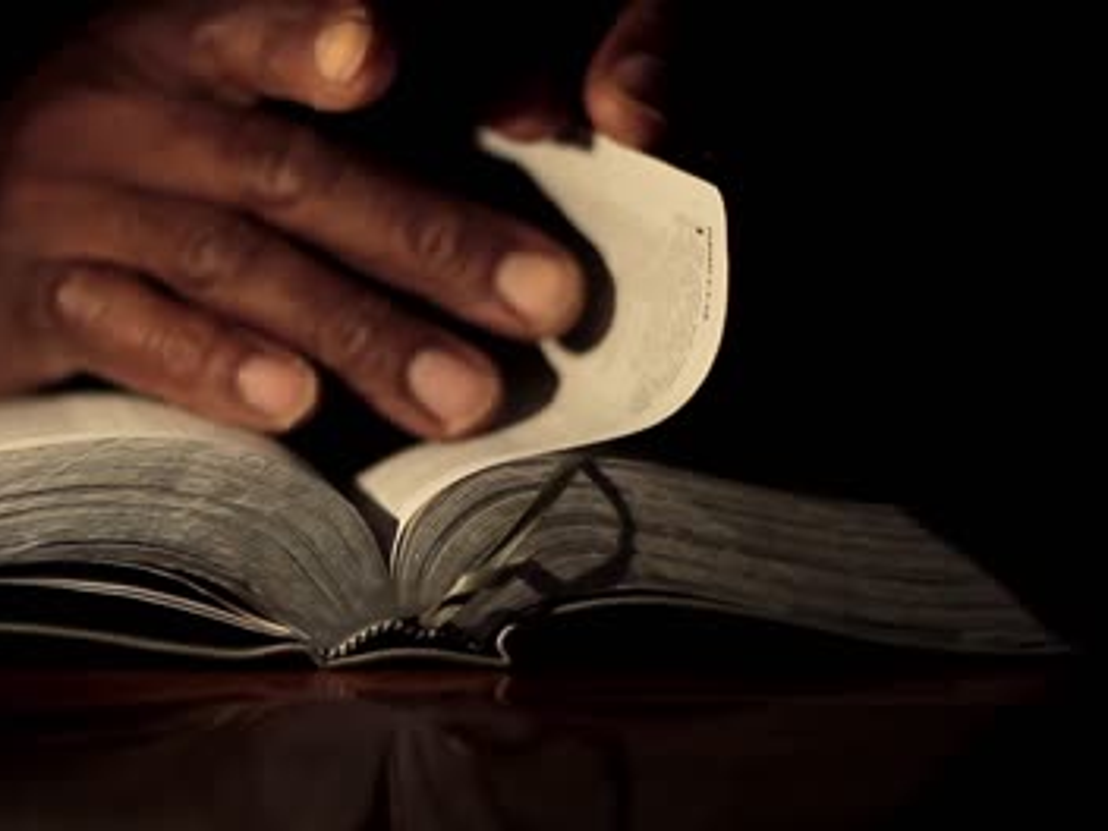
Compare the depth of the open book and the spot at (908, 385); which is closer to the camera?
The open book
Check whether the distance from the camera to the right page at (631, 338) exceeds 130 centimetres. Yes or no?
No
Give me the depth of the book spine. In cm, please. Roughly is fine. Write numbers in words.
Fifty-one centimetres
Quick one: depth of the spot at (1037, 653), in cm? Roughly is fine. Write numbers in words.
Fifty-one centimetres
Checking: how far is the open book at (366, 539) from the book spine at (401, 640), in cm? Roughly is fine. Write numbers in words.
Two centimetres
